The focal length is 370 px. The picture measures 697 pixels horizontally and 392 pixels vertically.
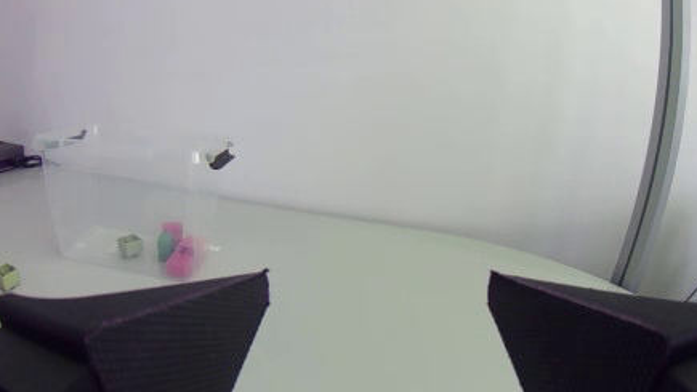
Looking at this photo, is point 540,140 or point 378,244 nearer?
point 378,244

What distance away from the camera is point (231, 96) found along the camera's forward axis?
30.72 inches

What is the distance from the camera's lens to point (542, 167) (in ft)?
2.504

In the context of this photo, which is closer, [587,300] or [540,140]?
[587,300]

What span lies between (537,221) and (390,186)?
1.223 feet

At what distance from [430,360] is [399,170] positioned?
1.619 ft

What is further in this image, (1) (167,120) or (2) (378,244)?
(1) (167,120)

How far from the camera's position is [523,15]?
0.681 m

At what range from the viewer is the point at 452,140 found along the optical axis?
767mm

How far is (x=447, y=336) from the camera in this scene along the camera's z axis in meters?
0.405

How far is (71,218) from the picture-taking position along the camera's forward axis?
0.396 m

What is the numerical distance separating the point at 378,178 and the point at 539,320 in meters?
0.732

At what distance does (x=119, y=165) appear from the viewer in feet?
1.242

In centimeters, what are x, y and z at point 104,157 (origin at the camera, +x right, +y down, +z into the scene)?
(-29.7, -4.4, 36.9)

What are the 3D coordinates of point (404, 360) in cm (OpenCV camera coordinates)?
(5.7, 17.6, 35.7)

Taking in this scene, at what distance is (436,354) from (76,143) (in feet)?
1.632

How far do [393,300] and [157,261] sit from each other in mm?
324

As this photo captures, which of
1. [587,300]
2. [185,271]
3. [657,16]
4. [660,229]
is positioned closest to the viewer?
[587,300]

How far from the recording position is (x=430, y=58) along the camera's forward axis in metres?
0.728

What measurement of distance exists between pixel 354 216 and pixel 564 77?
0.593 m

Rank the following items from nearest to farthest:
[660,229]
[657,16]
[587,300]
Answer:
[587,300], [657,16], [660,229]

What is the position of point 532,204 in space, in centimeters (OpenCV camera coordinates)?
(43.5, 2.1, 78.7)

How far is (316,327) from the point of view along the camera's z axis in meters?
0.403
